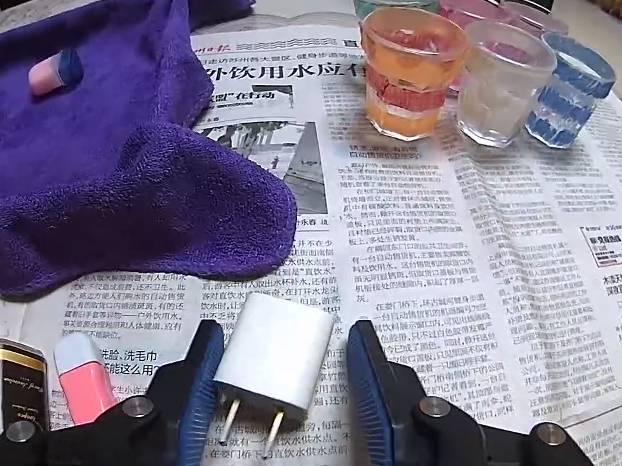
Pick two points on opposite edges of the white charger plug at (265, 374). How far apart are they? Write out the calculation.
Physical size ≈ 2.5 cm
Edges: (220, 361), (314, 389)
Apparent size = √((314 − 220)² + (389 − 361)²) = 98 px
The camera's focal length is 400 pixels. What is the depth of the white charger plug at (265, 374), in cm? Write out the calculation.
Depth = focal length × physical size ÷ apparent size = 400 × 2.5 ÷ 98 = 10.2 cm
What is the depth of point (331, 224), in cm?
15.3
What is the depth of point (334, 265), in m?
0.142
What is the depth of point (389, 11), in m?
0.158
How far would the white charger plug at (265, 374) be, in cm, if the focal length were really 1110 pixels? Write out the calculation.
Depth = focal length × physical size ÷ apparent size = 1110 × 2.5 ÷ 98 = 28.3 cm
